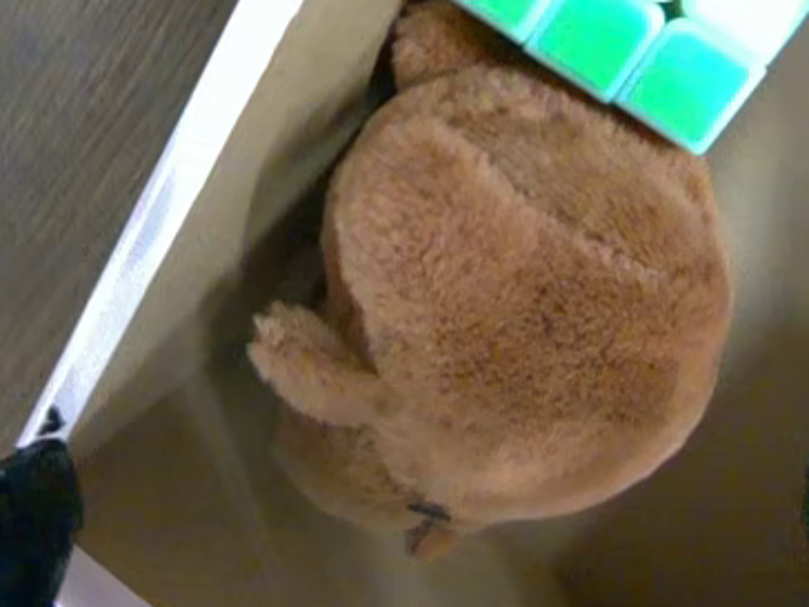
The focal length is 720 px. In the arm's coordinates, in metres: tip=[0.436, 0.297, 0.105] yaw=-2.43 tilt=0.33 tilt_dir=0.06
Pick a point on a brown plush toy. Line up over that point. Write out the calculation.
Brown plush toy: pixel (490, 381)
Going straight down, the gripper lands at: (464, 391)
Gap right in the image ≈ 0.003 m
Gap up in the image ≈ 0.002 m
Image right, in the arm's axes = (cos(yaw), sin(yaw)) = (cos(-2.43), sin(-2.43)) = (-0.757, -0.653)
Image up, in the arm's axes = (-sin(yaw), cos(yaw)) = (0.653, -0.757)
Move = gap right × image right + gap up × image up = 0.003 × (-0.757, -0.653) + 0.002 × (0.653, -0.757) = (-0.001, -0.003) m
New position = tip + move = (0.436, 0.297) + (-0.001, -0.003) = (0.435, 0.294) m
Distance to move = √((-0.001)² + (-0.003)²) = 0.003 m
Lined up before moving (within 0.02 m)? 0.003 < 0.02, so yes
